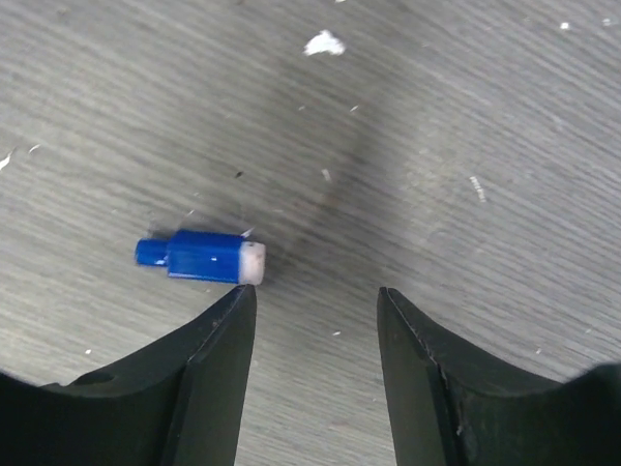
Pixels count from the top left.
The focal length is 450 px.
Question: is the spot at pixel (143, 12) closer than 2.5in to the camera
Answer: no

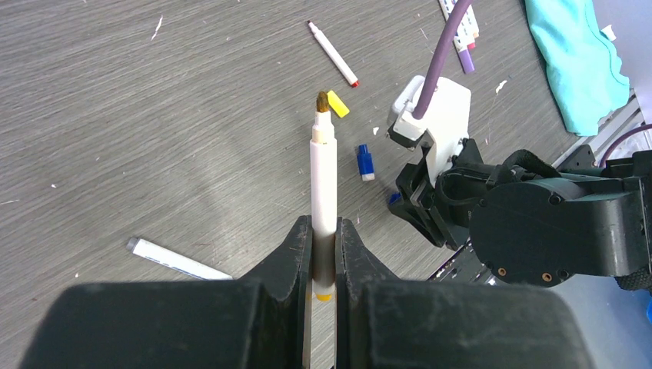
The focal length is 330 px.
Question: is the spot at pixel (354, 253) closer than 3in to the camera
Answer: no

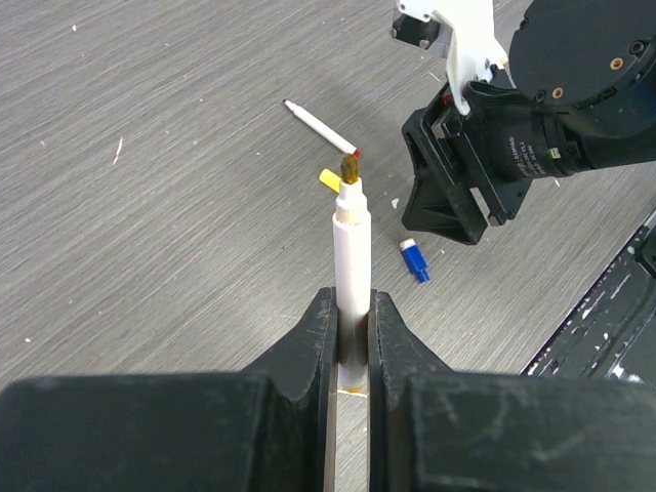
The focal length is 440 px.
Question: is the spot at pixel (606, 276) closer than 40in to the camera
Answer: yes

